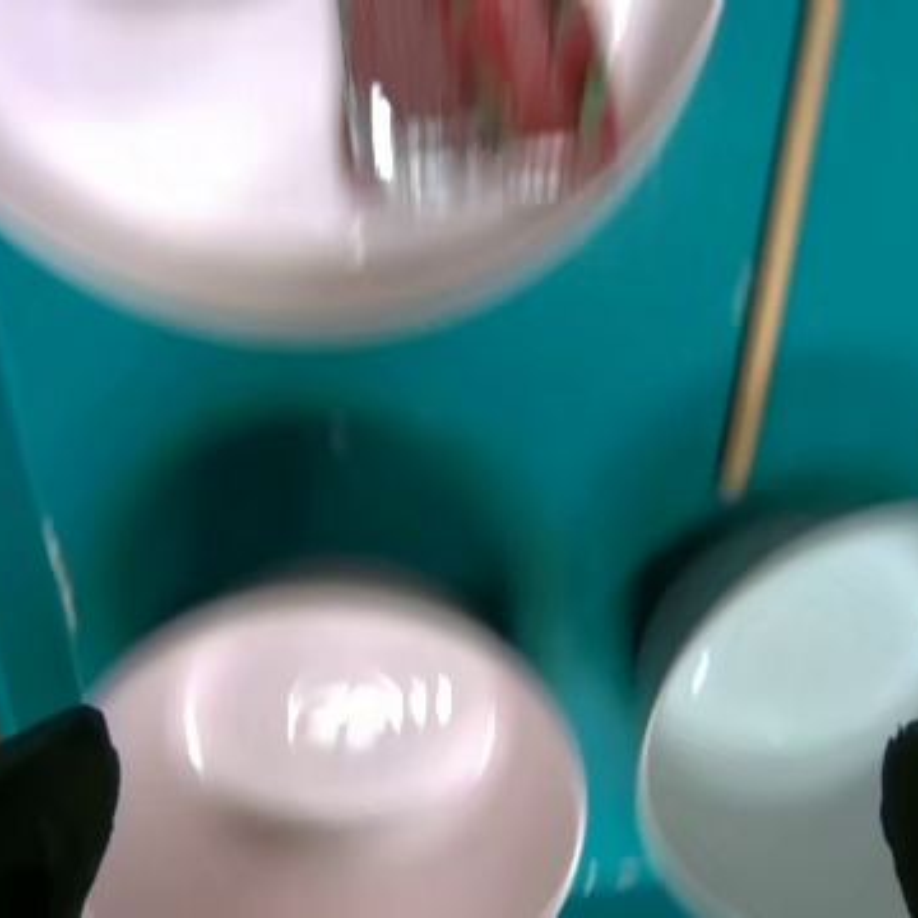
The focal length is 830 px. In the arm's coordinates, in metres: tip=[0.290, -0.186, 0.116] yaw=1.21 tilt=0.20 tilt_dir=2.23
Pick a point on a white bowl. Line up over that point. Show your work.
White bowl: pixel (873, 677)
Going straight down, the gripper lands at: (452, 460)
Offset right in the image ≈ 0.120 m
Offset up in the image ≈ -0.066 m
Image right, in the arm's axes = (cos(yaw), sin(yaw)) = (cos(1.21), sin(1.21)) = (0.353, 0.936)
Image up, in the arm's axes = (-sin(yaw), cos(yaw)) = (-0.936, 0.353)
Move = offset right * image right + offset up * image up = 0.120 * (0.353, 0.936) + (-0.066) * (-0.936, 0.353) = (0.104, 0.089) m
Goal = tip + move = (0.290, -0.186) + (0.104, 0.089) = (0.394, -0.097) m
Distance to move = sqrt(0.104^2 + 0.089^2) = 0.137 m
Lined up before the move (within 0.02 m)? 0.137 >= 0.02, so no
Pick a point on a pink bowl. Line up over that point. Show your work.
Pink bowl: pixel (325, 740)
Going straight down, the gripper lands at: (452, 460)
Offset right in the image ≈ -0.034 m
Offset up in the image ≈ -0.071 m
Image right, in the arm's axes = (cos(yaw), sin(yaw)) = (cos(1.21), sin(1.21)) = (0.353, 0.936)
Image up, in the arm's axes = (-sin(yaw), cos(yaw)) = (-0.936, 0.353)
Move = offset right * image right + offset up * image up = -0.034 * (0.353, 0.936) + (-0.071) * (-0.936, 0.353) = (0.054, -0.057) m
Goal = tip + move = (0.290, -0.186) + (0.054, -0.057) = (0.344, -0.243) m
Distance to move = sqrt(0.054^2 + (-0.057)^2) = 0.079 m
Lined up before the move (within 0.02 m)? 0.079 >= 0.02, so no
